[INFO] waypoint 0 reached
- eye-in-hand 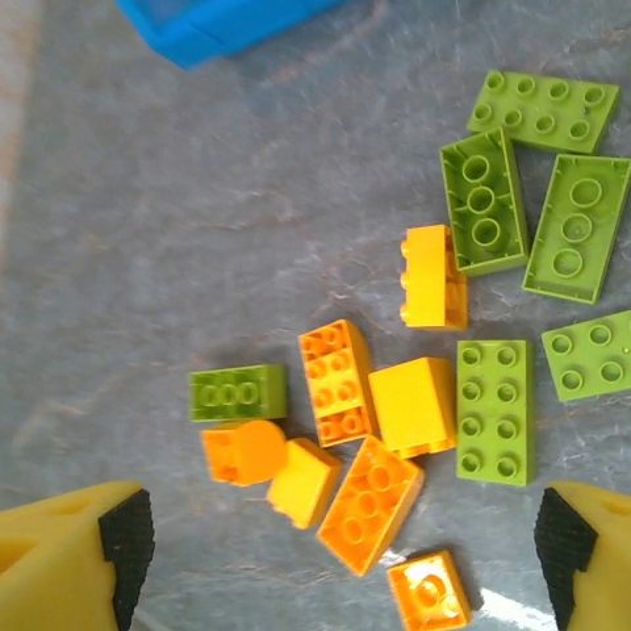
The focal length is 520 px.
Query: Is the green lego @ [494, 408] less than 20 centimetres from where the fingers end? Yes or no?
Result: yes
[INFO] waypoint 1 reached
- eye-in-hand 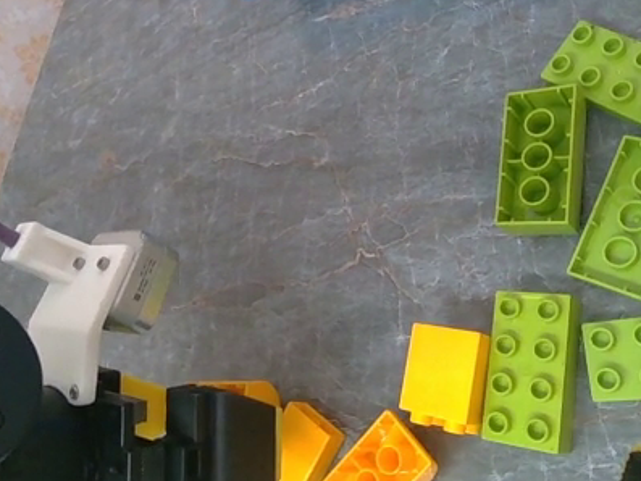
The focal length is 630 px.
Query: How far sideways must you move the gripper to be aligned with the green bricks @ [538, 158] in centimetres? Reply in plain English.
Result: The side-to-side move that centers the gripper on the green bricks @ [538, 158] is 10.7 centimetres to the right.
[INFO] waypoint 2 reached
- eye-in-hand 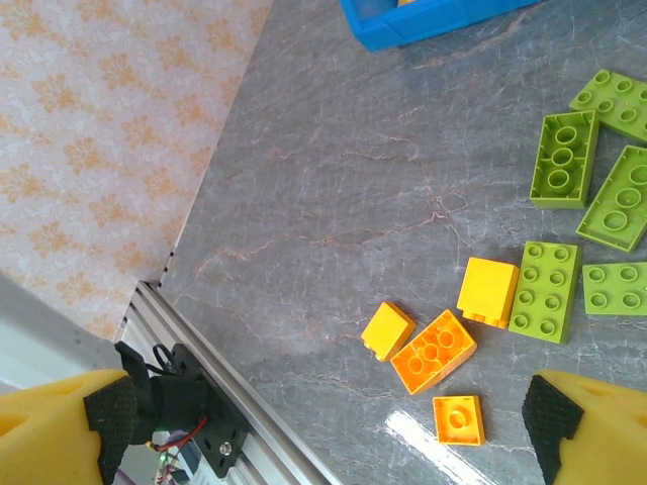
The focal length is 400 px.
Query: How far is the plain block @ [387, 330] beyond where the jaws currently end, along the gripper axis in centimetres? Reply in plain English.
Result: In the gripper's forward direction, the gap from the tips to the plain block @ [387, 330] measures 19.7 centimetres.
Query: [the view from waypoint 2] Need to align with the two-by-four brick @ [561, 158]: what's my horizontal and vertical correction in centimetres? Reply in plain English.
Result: For a straight-on approach to the two-by-four brick @ [561, 158], shift the end effector 16.4 centimetres to the right and 0.2 centimetres up.
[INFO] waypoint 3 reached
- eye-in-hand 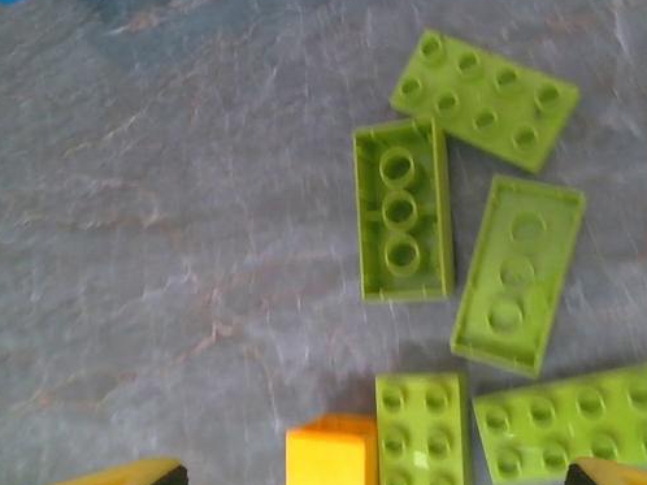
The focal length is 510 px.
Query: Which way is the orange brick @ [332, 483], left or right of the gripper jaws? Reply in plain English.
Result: In the photo, the orange brick @ [332, 483] is found to the left of the gripper.
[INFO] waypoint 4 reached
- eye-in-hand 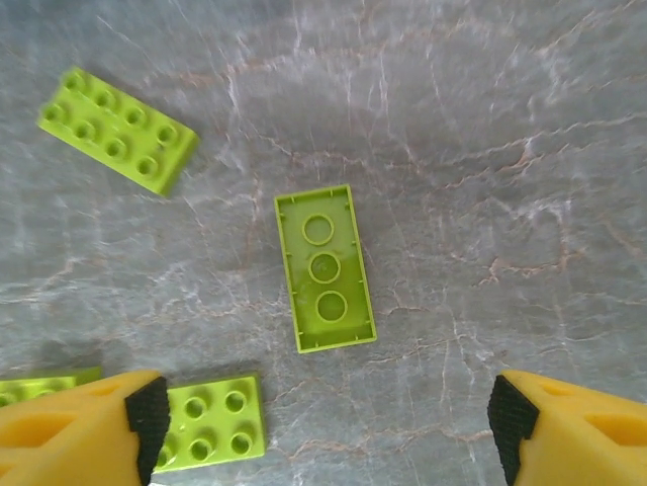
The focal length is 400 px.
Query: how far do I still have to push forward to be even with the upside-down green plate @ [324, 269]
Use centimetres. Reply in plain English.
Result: Along the tool axis, the upside-down green plate @ [324, 269] sits beyond the tool tip by 7.2 centimetres.
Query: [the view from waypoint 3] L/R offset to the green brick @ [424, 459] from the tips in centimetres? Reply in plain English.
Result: To line the gripper up with the green brick @ [424, 459], it needs to move 1.8 centimetres to the right.
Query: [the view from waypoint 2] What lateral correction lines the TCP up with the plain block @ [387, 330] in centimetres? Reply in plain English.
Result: The horizontal offset in the image from the tool tip to the plain block @ [387, 330] is 5.0 centimetres to the right.
